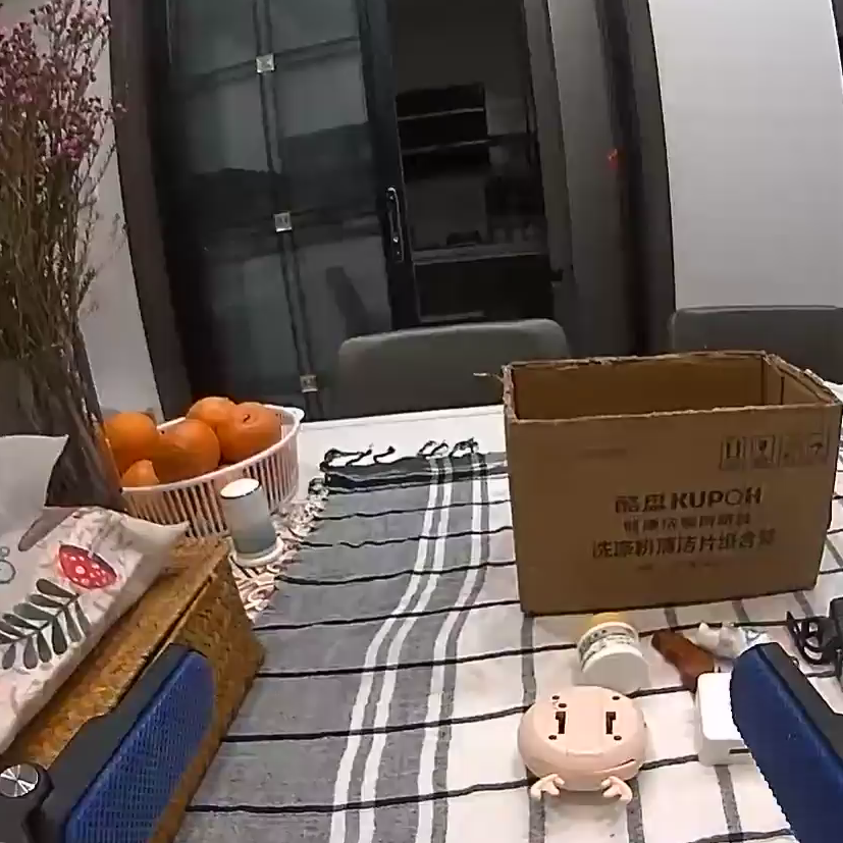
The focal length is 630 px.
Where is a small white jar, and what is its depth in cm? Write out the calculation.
Location: (611, 648)
Edge pixels: (578, 659), (646, 657)
Span in pixels = sqrt((646 - 578)^2 + (659 - 657)^2) = 68 px
Physical span: about 4.0 cm
Distance from the camera = focal length * physical span / span in pixels = 630 * 4.0 / 68 = 37.1 cm
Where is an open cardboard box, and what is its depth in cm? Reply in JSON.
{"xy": [669, 480], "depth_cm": 38.8}
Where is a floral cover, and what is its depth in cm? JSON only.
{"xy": [70, 653], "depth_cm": 26.0}
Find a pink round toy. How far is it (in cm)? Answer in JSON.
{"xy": [581, 742], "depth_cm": 28.9}
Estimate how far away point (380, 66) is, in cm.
146.6
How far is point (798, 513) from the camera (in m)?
0.392
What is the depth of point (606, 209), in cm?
174.1
